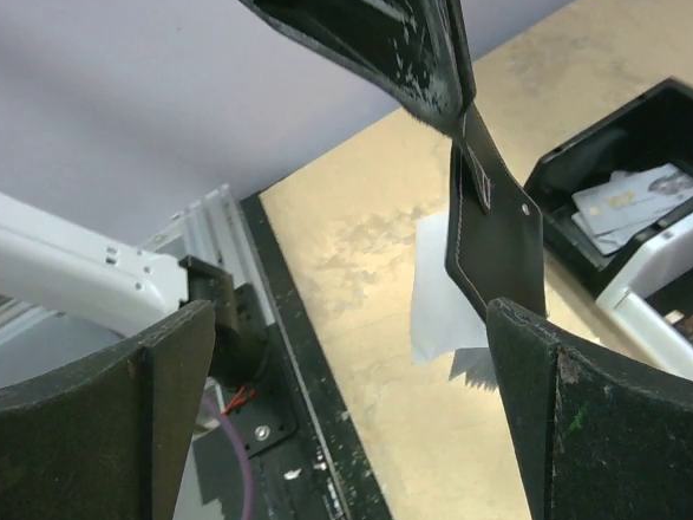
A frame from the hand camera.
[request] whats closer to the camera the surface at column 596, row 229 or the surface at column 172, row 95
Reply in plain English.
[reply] When the surface at column 596, row 229 and the surface at column 172, row 95 are compared by distance to the camera, the closer is the surface at column 596, row 229.
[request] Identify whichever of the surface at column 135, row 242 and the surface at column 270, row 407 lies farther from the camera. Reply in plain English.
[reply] In terms of distance to the camera, between the surface at column 135, row 242 and the surface at column 270, row 407 the larger belongs to the surface at column 135, row 242.
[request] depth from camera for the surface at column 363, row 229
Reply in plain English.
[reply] The photo places the surface at column 363, row 229 at a depth of 22.1 inches.
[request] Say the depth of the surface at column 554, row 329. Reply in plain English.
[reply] The camera sees the surface at column 554, row 329 at a depth of 4.5 inches.
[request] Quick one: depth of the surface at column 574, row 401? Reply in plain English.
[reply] The camera sees the surface at column 574, row 401 at a depth of 3.5 inches.
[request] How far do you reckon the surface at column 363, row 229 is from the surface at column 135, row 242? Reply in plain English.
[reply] Going straight from the surface at column 363, row 229 to the surface at column 135, row 242 covers 14.7 inches.
